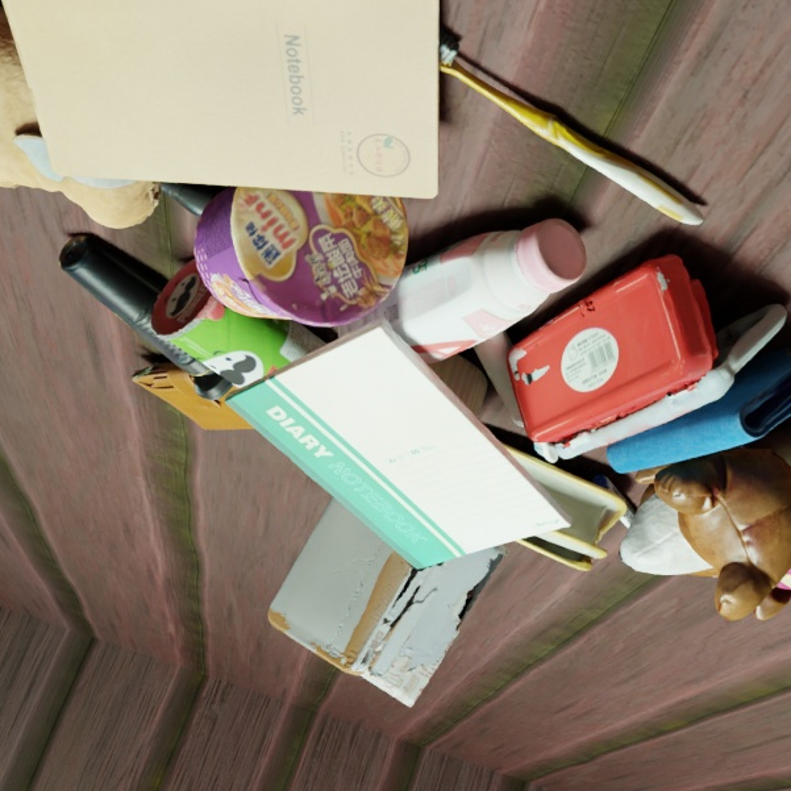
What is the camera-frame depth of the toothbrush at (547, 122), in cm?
62.5
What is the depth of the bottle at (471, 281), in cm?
76.3
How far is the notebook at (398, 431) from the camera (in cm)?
83.7
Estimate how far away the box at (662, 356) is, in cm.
77.8
